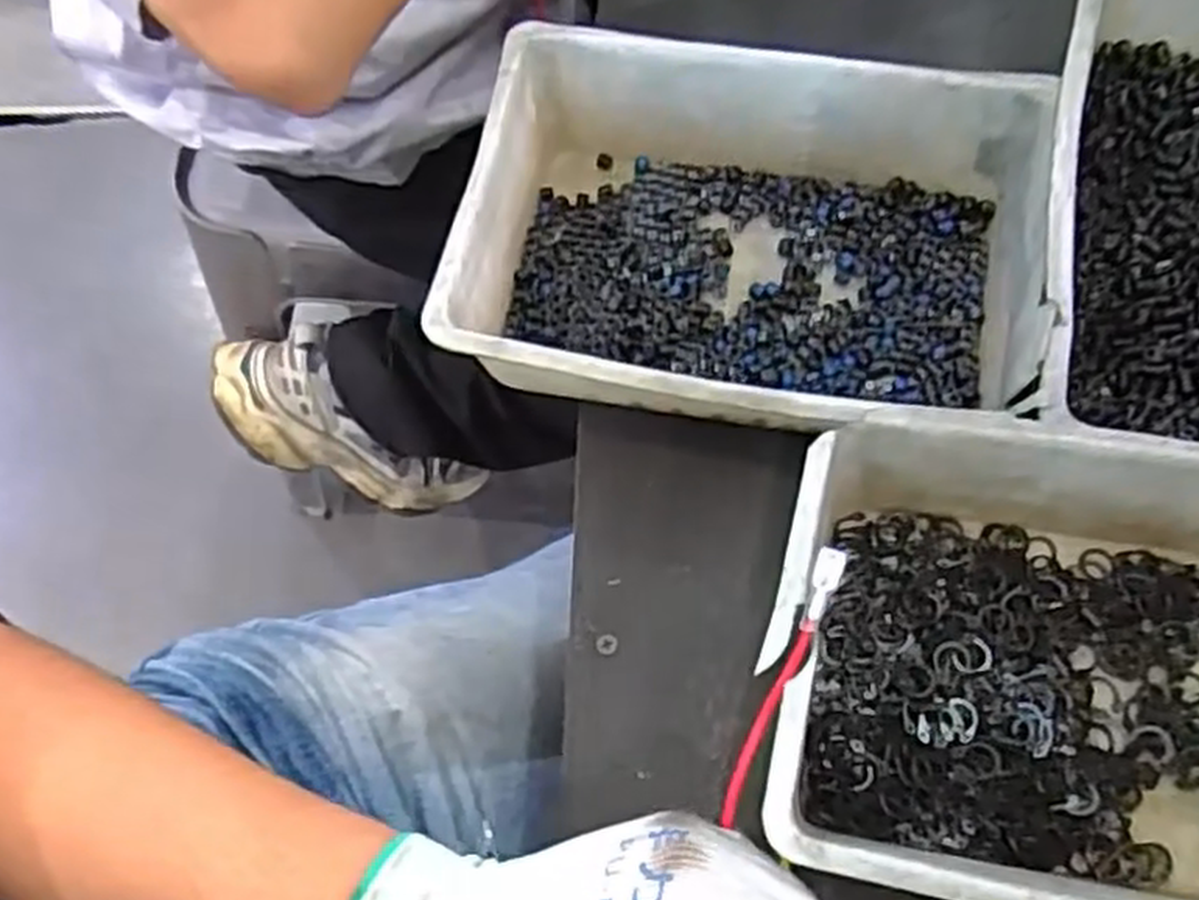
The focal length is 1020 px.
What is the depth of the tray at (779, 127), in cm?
37.1
